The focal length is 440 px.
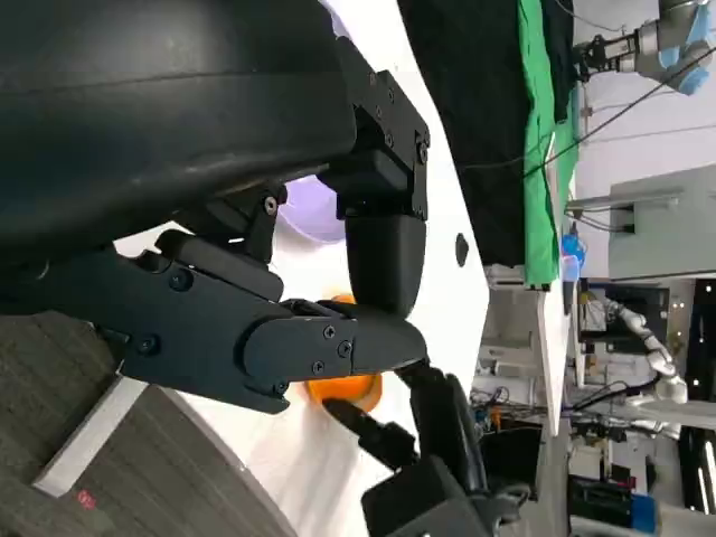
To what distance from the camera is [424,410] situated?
0.283 m

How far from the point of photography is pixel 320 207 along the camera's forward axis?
0.353 metres

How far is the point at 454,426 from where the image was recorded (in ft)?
0.884

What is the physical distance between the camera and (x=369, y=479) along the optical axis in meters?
0.433

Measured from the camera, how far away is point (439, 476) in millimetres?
234

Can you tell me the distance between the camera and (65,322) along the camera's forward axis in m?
0.793

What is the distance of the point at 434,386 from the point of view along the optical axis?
287mm

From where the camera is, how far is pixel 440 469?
23.9 cm

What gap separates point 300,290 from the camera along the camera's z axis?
353 mm
